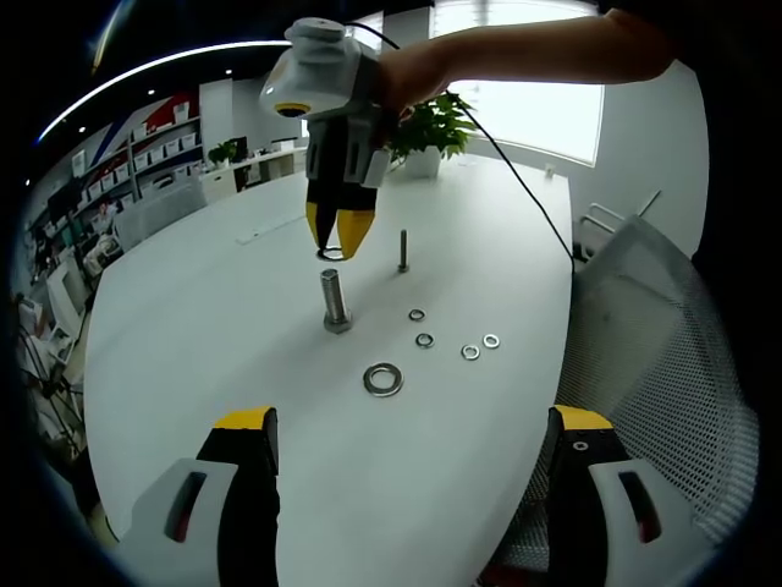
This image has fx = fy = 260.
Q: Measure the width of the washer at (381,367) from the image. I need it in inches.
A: Around 1.4in across.
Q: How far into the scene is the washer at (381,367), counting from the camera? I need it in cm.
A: Around 23.3cm.
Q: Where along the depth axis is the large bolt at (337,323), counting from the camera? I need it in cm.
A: Depth: 26.5cm.
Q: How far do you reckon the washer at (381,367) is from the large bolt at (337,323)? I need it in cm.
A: Close to 7.0cm.
